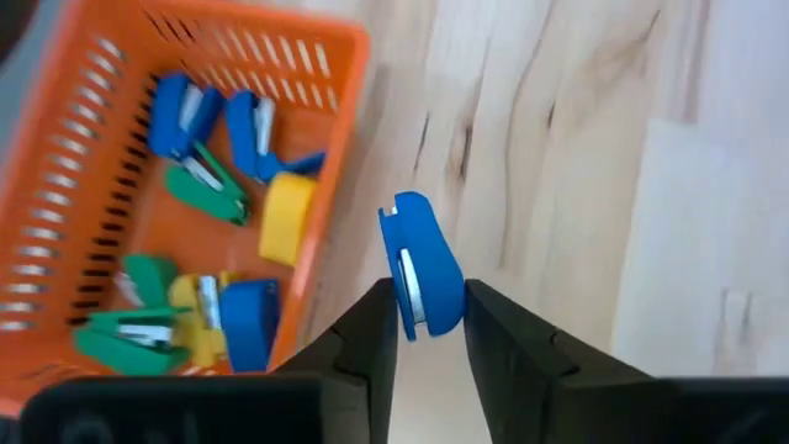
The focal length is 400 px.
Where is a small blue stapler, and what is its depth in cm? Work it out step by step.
Location: (419, 264)
Edge pixels: (407, 192), (441, 334)
Apparent span = √((441 - 407)² + (334 - 192)²) = 146 px
Actual span ≈ 4.2 cm
Depth = focal length · actual span / apparent span = 400 · 4.2 / 146 = 11.5 cm
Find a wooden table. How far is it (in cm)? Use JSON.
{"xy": [592, 185], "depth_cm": 18.3}
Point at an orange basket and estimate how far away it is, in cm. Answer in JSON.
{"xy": [74, 185], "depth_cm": 15.7}
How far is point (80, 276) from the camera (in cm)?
16.6
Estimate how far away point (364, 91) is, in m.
0.19
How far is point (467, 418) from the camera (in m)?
0.17
